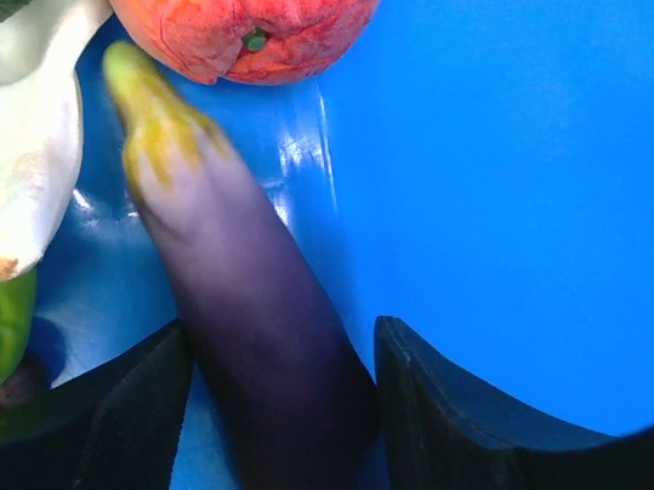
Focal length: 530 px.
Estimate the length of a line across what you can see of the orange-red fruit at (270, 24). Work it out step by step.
Physical size ≈ 5.1 cm
Edges: (125, 24), (367, 24)
Size in the image = 367 - 125 = 242 px
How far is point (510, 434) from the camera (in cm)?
6.7
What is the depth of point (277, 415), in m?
0.122
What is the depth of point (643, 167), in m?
0.185
